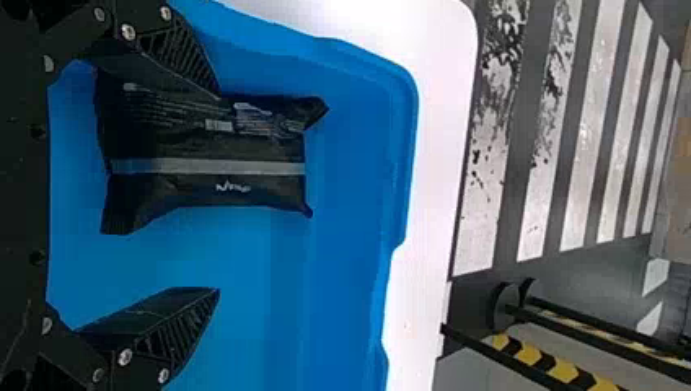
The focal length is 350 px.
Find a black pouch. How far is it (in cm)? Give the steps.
Position in the image: (198, 152)
Edge pixels: (103, 153), (303, 177)
Apparent span = √((303 − 103)² + (177 − 153)²) = 201 px
True span ≈ 11.0 cm
Distance from the camera = focal length × true span / apparent span = 350 × 11.0 / 201 = 19.2 cm
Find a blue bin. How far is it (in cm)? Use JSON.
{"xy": [295, 267], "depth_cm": 28.0}
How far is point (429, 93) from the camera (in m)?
0.35
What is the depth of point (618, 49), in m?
2.95
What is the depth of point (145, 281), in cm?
21.0
